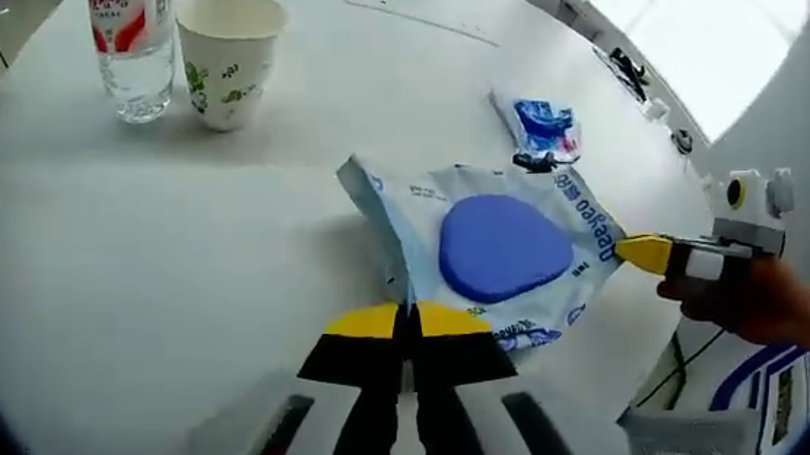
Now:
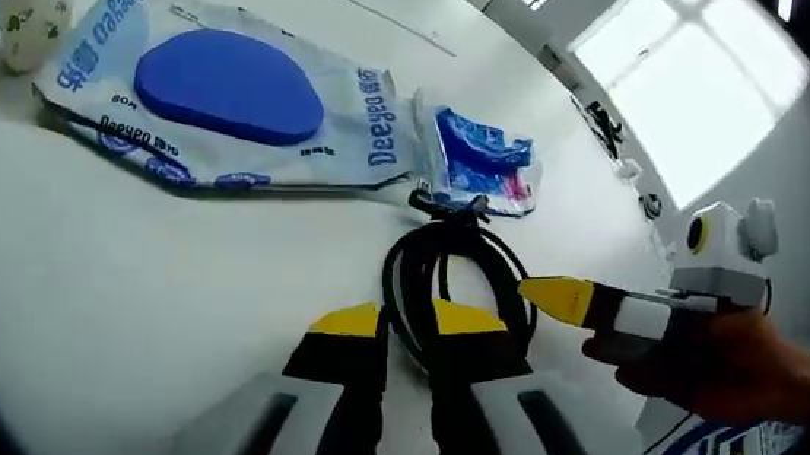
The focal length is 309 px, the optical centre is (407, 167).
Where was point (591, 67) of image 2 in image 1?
[607, 13]
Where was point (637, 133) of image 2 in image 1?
[661, 73]
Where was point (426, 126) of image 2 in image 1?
[507, 111]
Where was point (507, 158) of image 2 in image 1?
[557, 124]
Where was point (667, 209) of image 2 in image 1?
[698, 142]
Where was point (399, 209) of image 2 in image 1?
[507, 168]
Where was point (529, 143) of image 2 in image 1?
[569, 111]
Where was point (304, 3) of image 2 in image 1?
[394, 33]
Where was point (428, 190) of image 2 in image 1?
[521, 153]
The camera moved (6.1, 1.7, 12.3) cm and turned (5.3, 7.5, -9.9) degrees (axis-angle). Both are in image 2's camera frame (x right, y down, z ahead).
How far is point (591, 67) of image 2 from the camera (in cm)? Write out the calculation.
Match in image 1: (607, 13)
Lens distortion: too large to triangulate
Depth by eye ~ 226.3 cm
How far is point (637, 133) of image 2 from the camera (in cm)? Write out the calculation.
Match in image 1: (661, 73)
Lens distortion: too large to triangulate
Depth by eye ~ 188.1 cm
